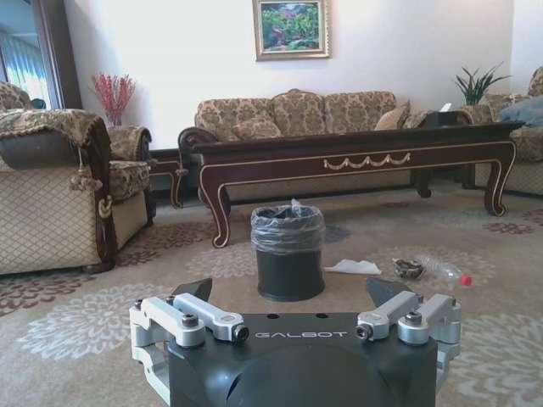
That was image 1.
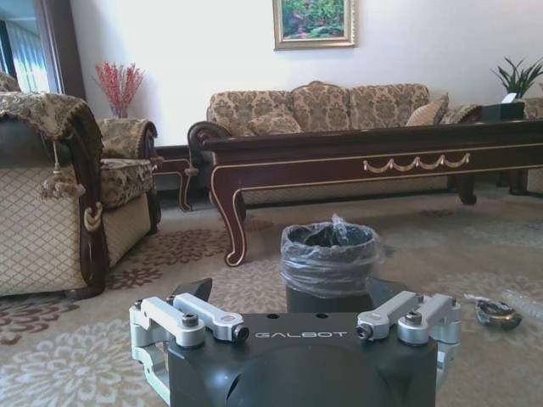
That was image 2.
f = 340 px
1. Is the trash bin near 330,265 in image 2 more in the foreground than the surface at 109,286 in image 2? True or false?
true
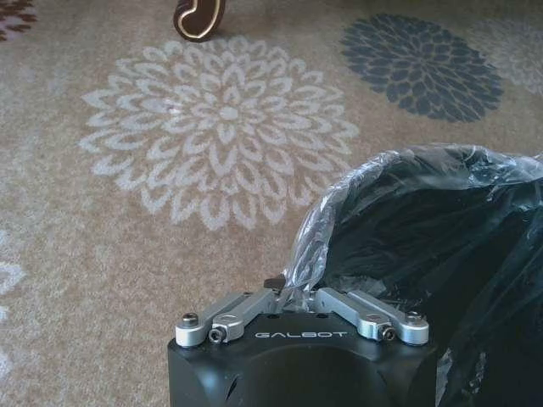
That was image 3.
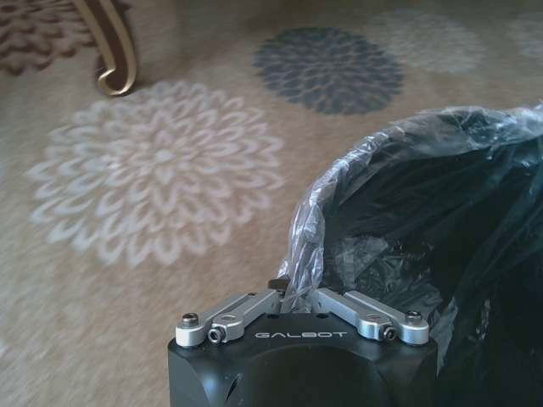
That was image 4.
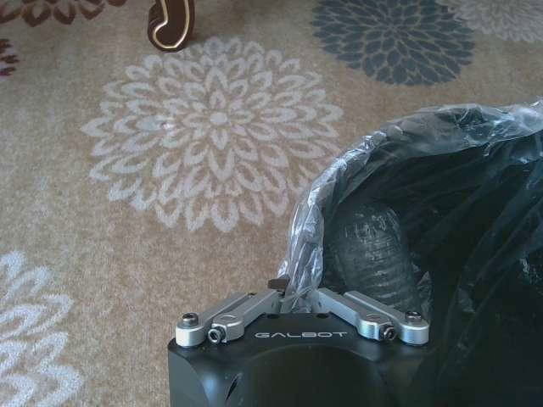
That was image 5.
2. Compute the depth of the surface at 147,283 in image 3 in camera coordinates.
0.40m
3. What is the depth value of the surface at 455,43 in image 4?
0.94m
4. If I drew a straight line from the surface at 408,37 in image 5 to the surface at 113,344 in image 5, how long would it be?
0.82m
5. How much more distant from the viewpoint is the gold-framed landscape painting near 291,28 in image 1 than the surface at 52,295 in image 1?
2.25m
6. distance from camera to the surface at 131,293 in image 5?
0.44m
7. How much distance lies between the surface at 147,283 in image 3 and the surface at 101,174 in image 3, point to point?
0.18m
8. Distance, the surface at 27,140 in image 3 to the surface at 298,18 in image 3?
0.60m
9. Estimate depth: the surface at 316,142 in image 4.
0.67m
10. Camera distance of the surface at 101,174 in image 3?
0.46m
